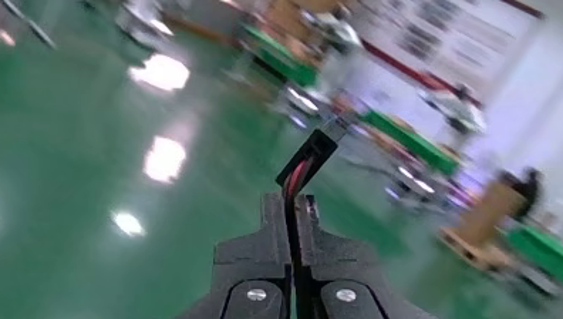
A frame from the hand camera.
**Question:** Estimate how far from the lens pixel [415, 194] is. I need it in centimetres. A rough figure will do. Tell me briefly.
**Answer:** I'd say 559 centimetres.

**Question:** Compared with pixel [538, 90], is pixel [152, 158] closer to the camera?
**Answer:** yes

**Question:** What's the camera depth reading for pixel [148, 239] (centimetres)? A rough figure will do. Tell me briefly.
**Answer:** 286 centimetres.

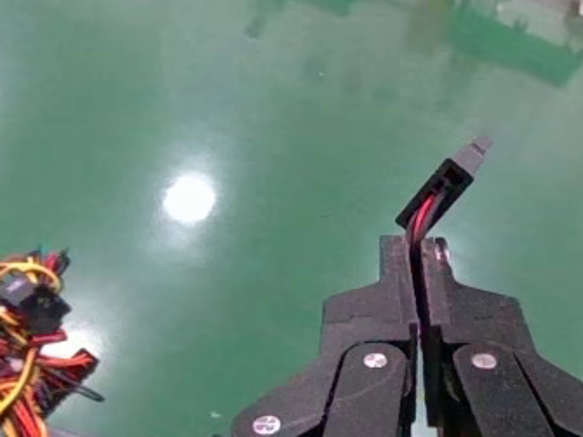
**Question:** Estimate how far from the lens pixel [148, 383] is. I need it in centimetres. A rough figure will do. Tell me briefly.
**Answer:** I'd say 153 centimetres.

**Question:** Compared with pixel [183, 162], is pixel [127, 51] closer to the camera?
**Answer:** no

**Question:** What's the camera depth reading for pixel [284, 208] (centimetres)? A rough figure will do. Tell me briefly.
**Answer:** 215 centimetres.

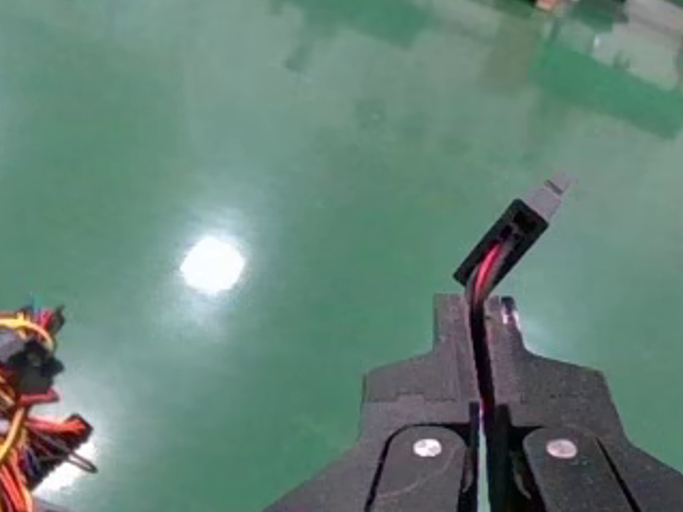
**Question:** Estimate how far from the lens pixel [161, 185] is. I need it in centimetres. A rough figure will do. Tell me briefly.
**Answer:** I'd say 233 centimetres.

**Question:** Compared with pixel [18, 50], is pixel [165, 247] closer to the camera?
**Answer:** yes

**Question:** What's the camera depth reading for pixel [73, 3] (centimetres)? A rough figure will do. Tell me briefly.
**Answer:** 306 centimetres.

